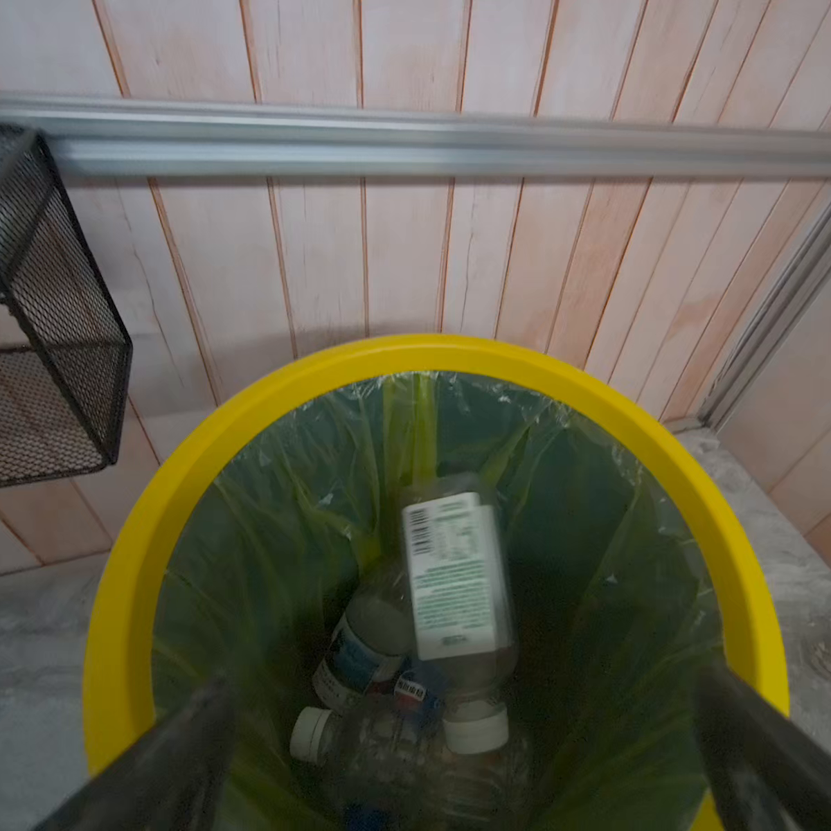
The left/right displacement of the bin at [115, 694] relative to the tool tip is eleven centimetres to the left.
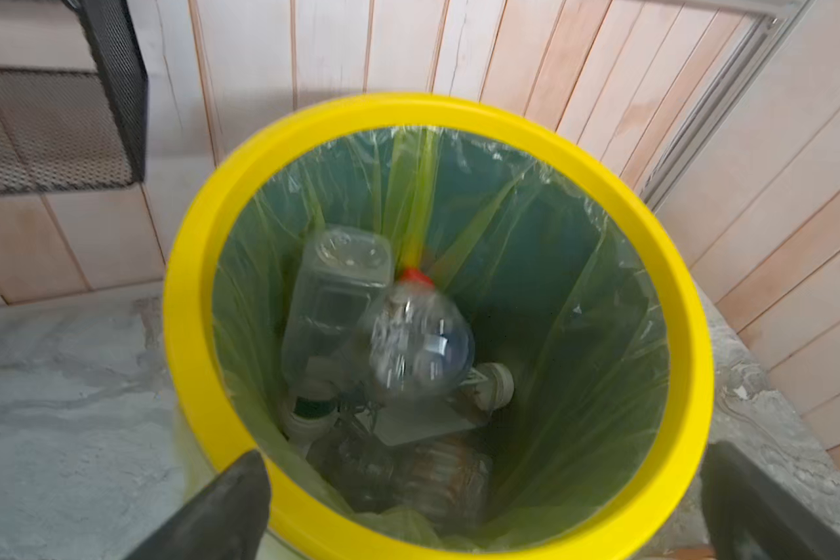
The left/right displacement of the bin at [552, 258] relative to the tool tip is six centimetres to the right.
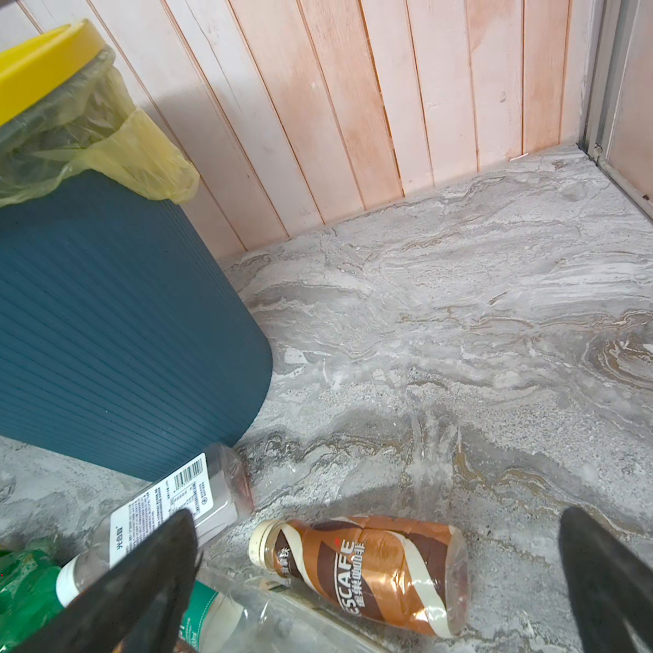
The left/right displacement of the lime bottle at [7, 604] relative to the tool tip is thirty-one centimetres to the left.
